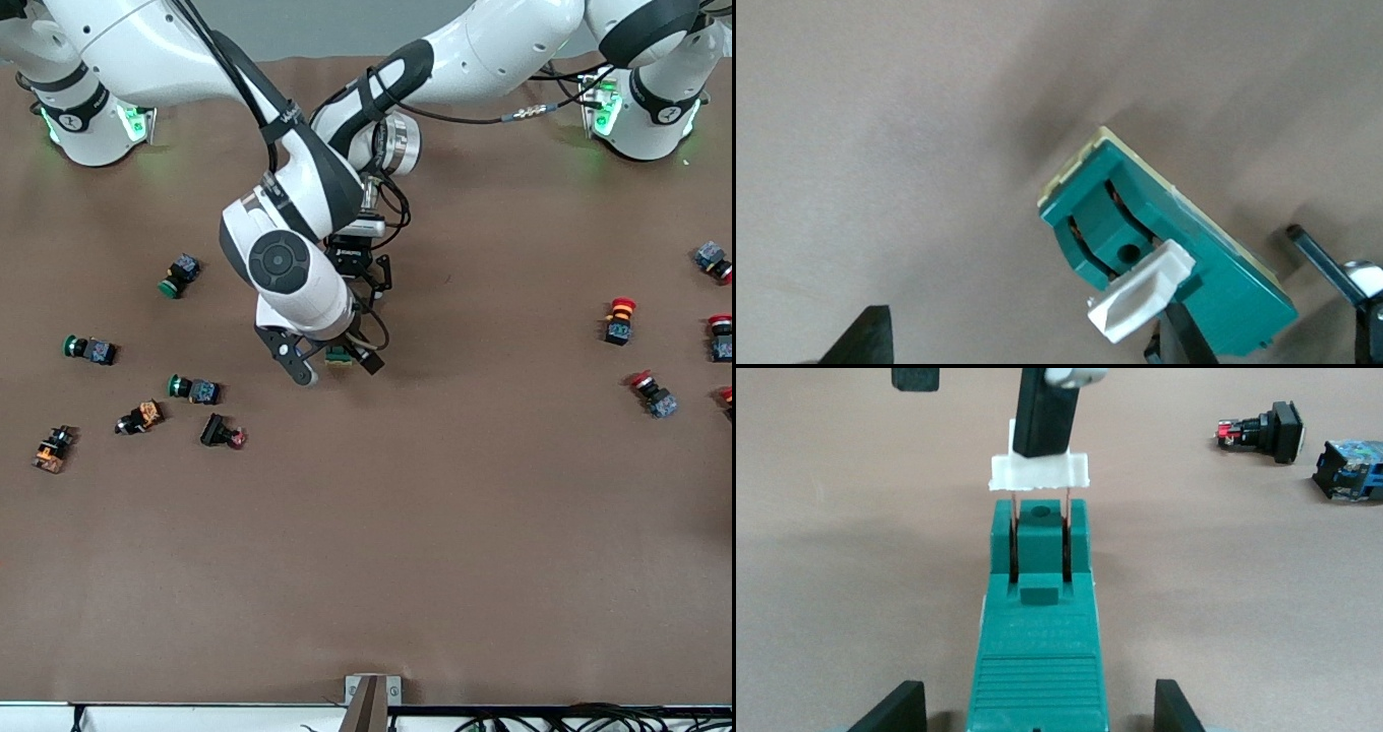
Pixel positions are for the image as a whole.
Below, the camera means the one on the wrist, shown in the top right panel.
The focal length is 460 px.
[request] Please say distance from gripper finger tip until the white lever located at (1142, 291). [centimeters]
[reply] 4
